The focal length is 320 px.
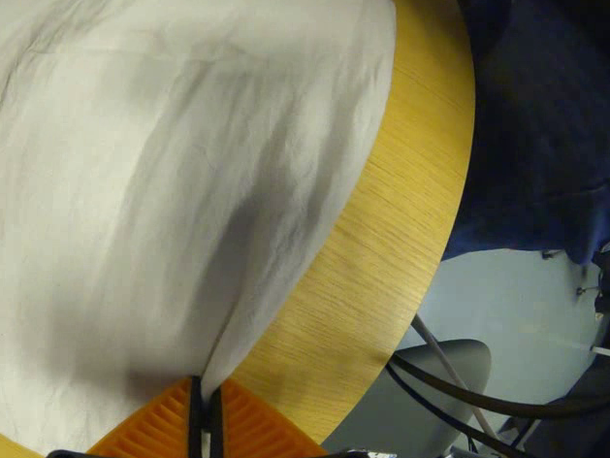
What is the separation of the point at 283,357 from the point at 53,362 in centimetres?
11.1

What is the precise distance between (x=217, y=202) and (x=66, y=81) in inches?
4.11

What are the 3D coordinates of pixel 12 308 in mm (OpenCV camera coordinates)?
(-132, 41, 91)

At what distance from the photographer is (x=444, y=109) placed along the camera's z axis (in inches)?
6.36

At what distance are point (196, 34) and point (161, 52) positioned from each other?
0.022 metres

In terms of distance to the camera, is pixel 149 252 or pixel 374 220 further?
pixel 374 220

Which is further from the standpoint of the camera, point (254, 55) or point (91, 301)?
point (254, 55)

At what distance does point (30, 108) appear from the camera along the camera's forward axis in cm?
9.5

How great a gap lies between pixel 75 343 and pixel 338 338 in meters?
0.122

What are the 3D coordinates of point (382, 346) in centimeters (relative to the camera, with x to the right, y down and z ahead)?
(4.2, 6.3, 14.2)

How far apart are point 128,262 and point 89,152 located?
2.28 inches

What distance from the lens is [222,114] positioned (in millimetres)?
124

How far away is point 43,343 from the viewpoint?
95mm

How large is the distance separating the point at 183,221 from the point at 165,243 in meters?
0.013

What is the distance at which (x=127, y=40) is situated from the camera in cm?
11.1

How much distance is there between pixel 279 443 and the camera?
0.077 m

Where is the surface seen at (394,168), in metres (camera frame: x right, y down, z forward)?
(0.045, -0.033, 0.146)

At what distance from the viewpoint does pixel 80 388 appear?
10.0 centimetres

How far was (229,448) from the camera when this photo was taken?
0.072 meters

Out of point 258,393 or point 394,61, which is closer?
point 258,393

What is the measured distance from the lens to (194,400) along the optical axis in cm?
10.1
